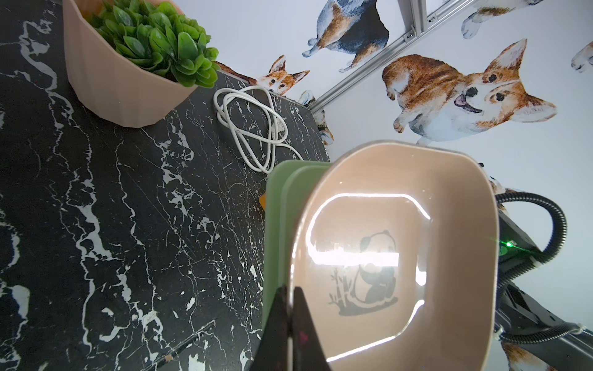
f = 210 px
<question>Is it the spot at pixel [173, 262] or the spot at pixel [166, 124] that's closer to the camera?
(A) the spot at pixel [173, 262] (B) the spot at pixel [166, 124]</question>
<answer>(A) the spot at pixel [173, 262]</answer>
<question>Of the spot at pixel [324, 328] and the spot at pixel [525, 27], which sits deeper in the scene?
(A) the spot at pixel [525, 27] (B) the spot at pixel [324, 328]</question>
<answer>(A) the spot at pixel [525, 27]</answer>
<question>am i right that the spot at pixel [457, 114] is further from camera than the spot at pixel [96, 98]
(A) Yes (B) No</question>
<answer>(A) Yes</answer>
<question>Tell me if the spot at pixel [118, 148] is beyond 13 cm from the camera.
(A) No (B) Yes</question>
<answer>(B) Yes</answer>
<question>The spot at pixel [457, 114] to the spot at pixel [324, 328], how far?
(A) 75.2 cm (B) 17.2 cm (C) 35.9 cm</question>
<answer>(A) 75.2 cm</answer>
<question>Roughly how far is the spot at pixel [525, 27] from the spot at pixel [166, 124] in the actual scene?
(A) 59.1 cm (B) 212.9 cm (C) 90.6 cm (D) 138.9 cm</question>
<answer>(C) 90.6 cm</answer>
